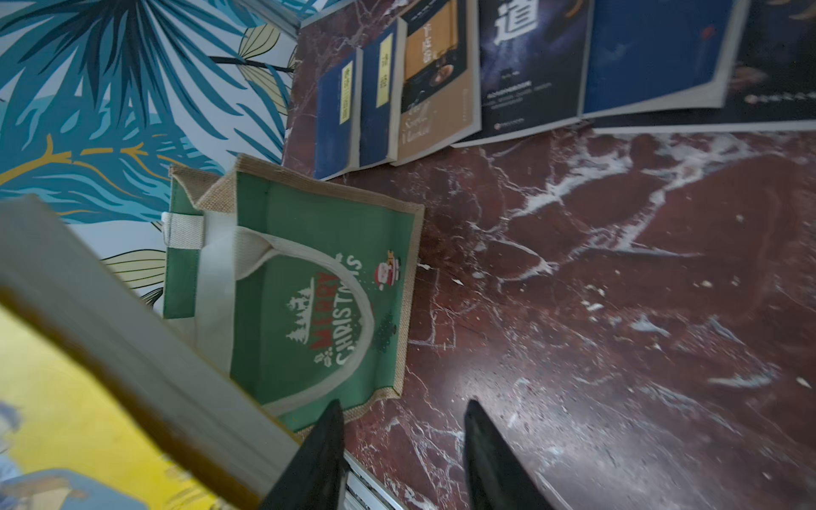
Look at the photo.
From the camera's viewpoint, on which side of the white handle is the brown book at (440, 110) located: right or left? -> right
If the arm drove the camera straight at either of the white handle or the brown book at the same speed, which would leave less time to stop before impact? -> the white handle
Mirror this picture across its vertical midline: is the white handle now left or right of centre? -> right
